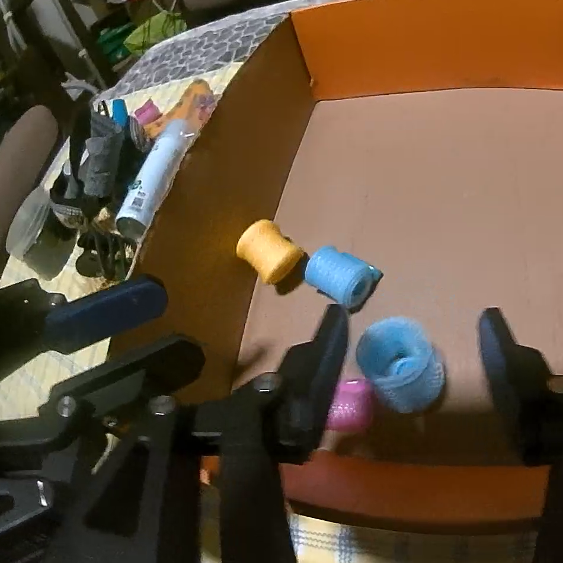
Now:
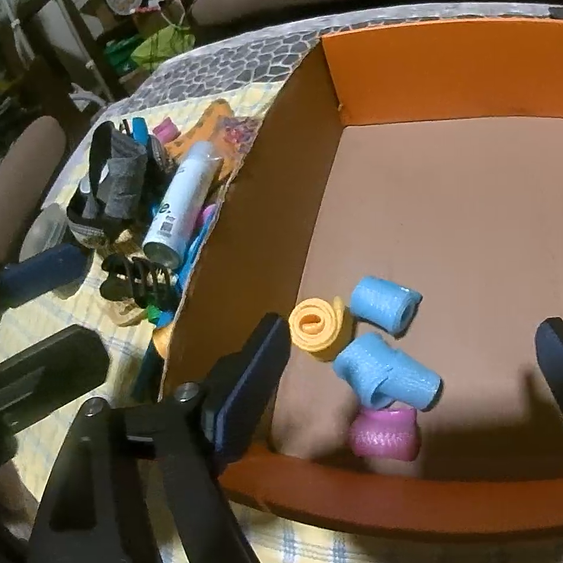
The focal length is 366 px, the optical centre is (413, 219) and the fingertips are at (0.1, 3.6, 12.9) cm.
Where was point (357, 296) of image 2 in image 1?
[312, 266]
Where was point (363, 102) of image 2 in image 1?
[336, 76]
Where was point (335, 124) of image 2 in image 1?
[307, 99]
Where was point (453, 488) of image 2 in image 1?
[403, 471]
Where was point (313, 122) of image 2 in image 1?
[282, 97]
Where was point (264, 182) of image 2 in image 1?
[224, 153]
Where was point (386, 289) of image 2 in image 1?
[342, 261]
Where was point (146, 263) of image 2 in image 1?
[117, 238]
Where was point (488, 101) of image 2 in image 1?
[464, 73]
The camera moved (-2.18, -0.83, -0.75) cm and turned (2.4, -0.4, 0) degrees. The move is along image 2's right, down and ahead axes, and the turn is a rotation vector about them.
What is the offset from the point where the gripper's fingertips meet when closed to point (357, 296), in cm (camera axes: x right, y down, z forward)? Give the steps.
Same point in image 1: (312, 266)
Lens distortion: small
With the camera's turn undone = (312, 266) rotated by (-2.4, 0.4, 0) degrees = (314, 282)
Shift in x = 314 - 357 = -43 px
Pixels from centre = 314 - 413 = -99 px
Depth = (focal length * move right - pixels from centre * move ahead) / shift = (366 * (-2.18) - (-99) * (-0.75)) / (-43) = (-797.88 - 74.25) / (-43) = -872.13 / (-43) = 20.3 cm
Right of the camera ≈ -3.2 cm
Down from the camera ≈ 4.4 cm
Offset = (right, down, depth) - fingertips = (-3.2, 4.4, 20.3) - (0.1, 3.6, 12.9) = (-3.3, 0.8, 7.4) cm
Between the fingers? no
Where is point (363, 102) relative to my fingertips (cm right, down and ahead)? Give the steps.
Same point in image 1: (336, 76)
Lens distortion: too large to triangulate
Estimated depth ≈ 30.4 cm
Right of the camera ≈ -4.3 cm
Down from the camera ≈ -10.2 cm
Offset = (right, down, depth) - fingertips = (-4.3, -10.2, 30.4) - (0.1, 3.6, 12.9) = (-4.4, -13.8, 17.5) cm
Between the fingers? no
